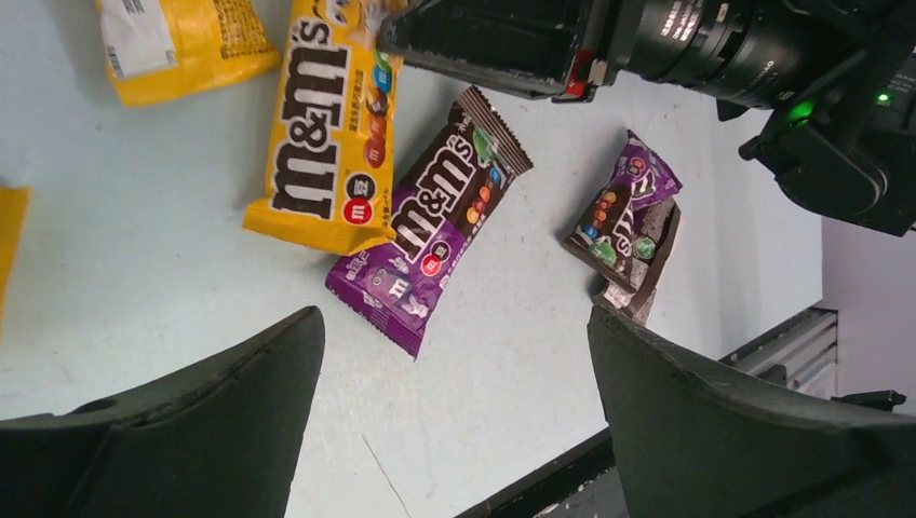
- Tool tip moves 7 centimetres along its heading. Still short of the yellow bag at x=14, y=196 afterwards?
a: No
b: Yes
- a
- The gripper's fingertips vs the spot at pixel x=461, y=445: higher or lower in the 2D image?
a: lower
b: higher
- b
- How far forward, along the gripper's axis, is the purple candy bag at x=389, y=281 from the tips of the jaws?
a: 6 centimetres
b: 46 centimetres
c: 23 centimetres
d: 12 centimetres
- a
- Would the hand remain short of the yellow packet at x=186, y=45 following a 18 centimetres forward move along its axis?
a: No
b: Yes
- a
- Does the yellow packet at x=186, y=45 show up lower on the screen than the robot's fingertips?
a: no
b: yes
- a
